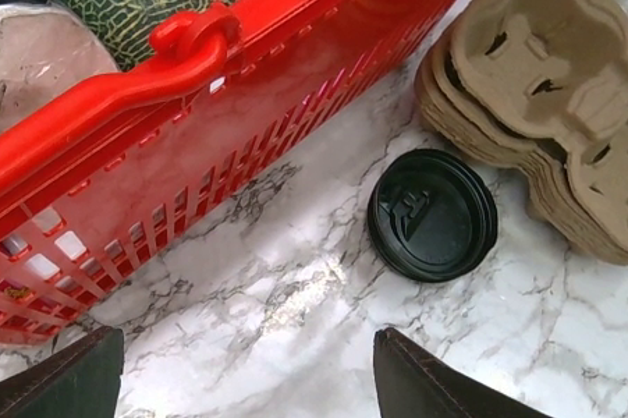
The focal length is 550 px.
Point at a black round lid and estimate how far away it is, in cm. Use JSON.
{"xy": [430, 208], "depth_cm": 38.8}
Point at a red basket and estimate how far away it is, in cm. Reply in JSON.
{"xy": [291, 63], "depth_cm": 23.4}
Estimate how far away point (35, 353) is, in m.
0.354
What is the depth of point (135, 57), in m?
0.280
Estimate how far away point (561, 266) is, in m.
0.421
